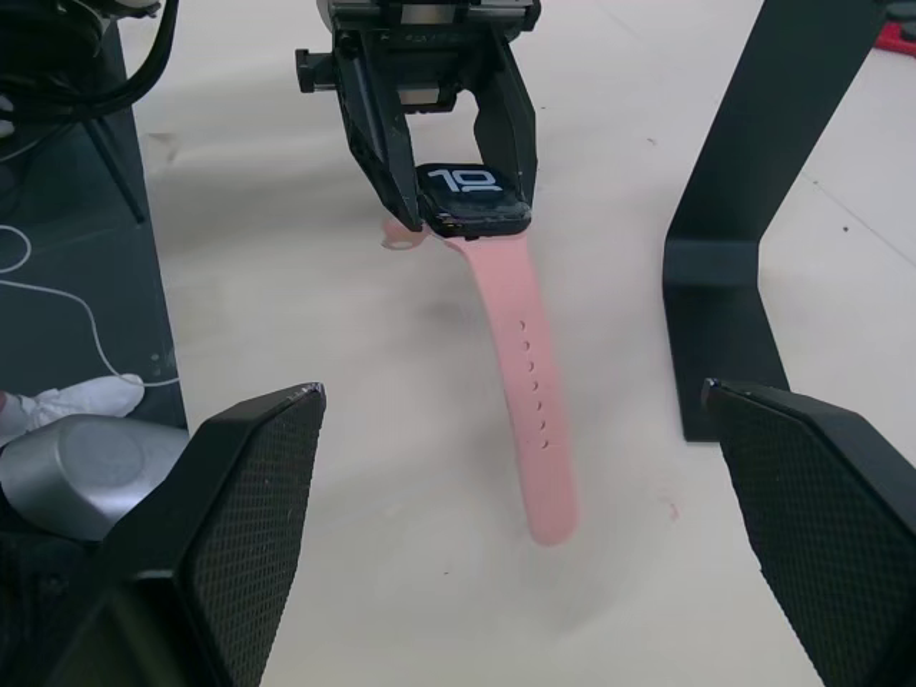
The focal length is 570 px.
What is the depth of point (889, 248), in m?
0.317
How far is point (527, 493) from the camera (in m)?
0.171
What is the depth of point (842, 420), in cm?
7.4
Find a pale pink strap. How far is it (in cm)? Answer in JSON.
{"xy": [501, 264], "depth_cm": 16.8}
